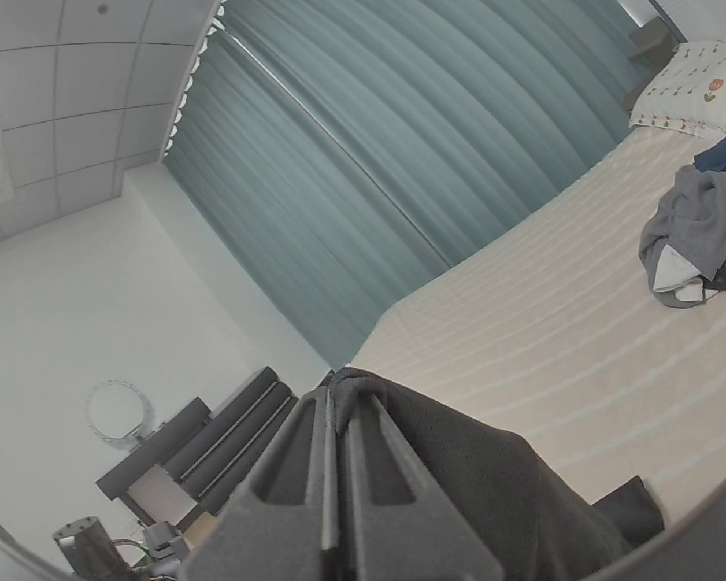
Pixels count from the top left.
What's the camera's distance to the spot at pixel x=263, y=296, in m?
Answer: 2.849 m.
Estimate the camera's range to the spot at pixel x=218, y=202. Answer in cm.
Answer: 253.8 cm.
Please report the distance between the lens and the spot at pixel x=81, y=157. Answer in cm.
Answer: 170.9 cm.
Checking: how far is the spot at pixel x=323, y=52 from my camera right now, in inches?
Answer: 58.3 in.
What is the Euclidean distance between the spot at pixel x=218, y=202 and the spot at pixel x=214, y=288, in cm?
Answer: 81.1 cm.
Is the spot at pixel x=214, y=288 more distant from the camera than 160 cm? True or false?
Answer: True.
